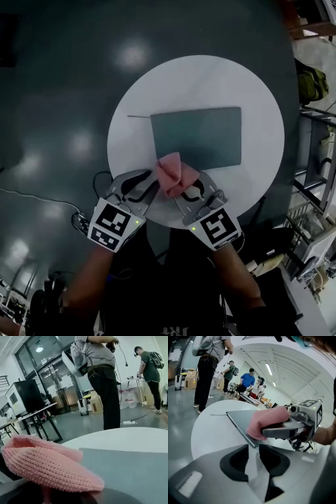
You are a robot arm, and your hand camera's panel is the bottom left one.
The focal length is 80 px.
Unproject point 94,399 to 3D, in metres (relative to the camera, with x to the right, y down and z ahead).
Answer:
(0.317, -0.624, 2.729)

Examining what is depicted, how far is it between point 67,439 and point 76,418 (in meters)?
1.328

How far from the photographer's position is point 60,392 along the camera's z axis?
3.826m

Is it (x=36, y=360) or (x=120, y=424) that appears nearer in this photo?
(x=120, y=424)

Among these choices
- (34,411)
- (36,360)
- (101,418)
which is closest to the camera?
(34,411)

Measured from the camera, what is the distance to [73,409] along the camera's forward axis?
159.04 inches

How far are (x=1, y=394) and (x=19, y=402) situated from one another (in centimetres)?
431.0

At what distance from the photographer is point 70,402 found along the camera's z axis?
3.955m

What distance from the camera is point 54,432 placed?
7.143 feet

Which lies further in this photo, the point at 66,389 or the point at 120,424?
the point at 66,389

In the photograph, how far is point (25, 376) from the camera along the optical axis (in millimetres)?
3677

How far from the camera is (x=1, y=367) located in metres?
3.204

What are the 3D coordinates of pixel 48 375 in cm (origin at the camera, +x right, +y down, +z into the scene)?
(-148.9, -216.5, 362.7)

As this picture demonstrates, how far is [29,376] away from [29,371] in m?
0.361

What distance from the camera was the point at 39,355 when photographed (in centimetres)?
332.4

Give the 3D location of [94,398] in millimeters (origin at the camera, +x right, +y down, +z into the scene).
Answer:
(318, -641, 2727)

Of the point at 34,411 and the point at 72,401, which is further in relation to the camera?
the point at 72,401

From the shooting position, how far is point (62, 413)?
4.188 meters

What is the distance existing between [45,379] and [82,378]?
1805 millimetres

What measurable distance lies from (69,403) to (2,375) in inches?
173.14

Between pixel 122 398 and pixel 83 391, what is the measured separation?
5.221ft

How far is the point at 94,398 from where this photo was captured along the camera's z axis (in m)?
2.773

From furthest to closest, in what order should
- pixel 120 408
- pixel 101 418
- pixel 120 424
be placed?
pixel 120 408 > pixel 101 418 > pixel 120 424
